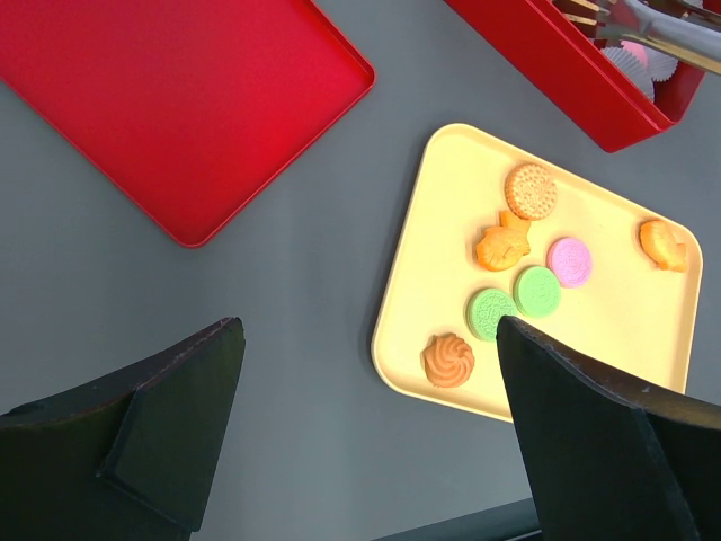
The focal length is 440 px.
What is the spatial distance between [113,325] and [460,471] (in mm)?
275

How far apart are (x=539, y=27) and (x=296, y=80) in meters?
0.196

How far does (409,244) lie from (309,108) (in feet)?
0.423

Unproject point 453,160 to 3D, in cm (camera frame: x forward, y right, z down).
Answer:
(36.5, 7.2, -9.2)

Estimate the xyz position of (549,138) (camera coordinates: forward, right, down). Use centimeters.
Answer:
(40.0, 16.7, -12.2)

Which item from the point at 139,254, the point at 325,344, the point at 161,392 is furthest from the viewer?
the point at 325,344

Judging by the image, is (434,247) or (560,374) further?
(434,247)

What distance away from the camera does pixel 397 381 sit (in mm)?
332

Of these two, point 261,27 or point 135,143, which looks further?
point 261,27

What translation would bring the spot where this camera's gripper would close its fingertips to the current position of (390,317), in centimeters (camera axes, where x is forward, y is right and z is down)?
(18.7, 1.7, 1.6)

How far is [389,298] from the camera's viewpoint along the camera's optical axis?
33.5cm

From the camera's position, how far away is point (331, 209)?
333 mm

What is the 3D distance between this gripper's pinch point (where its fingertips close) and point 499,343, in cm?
4.4

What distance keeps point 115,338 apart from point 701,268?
51.1cm

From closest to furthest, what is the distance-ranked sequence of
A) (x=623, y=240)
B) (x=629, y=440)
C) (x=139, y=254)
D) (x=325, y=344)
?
(x=629, y=440)
(x=139, y=254)
(x=325, y=344)
(x=623, y=240)

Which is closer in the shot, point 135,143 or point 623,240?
point 135,143

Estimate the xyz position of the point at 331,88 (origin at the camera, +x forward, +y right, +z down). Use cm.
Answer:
(34.1, -2.7, -14.2)

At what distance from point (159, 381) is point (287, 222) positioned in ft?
0.782

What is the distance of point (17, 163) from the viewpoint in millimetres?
274

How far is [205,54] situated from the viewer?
1.034 ft

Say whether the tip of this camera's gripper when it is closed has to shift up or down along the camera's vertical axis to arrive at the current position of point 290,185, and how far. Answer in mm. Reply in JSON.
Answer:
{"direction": "up", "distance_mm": 83}

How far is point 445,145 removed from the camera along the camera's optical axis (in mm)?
364

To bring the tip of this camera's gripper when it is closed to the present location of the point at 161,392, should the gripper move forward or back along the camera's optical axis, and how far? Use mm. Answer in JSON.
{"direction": "back", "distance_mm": 57}

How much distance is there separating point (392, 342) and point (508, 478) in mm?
153

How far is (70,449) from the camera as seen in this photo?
65 millimetres

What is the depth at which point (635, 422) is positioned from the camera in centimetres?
7.1

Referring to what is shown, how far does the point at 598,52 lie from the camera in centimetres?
33.8
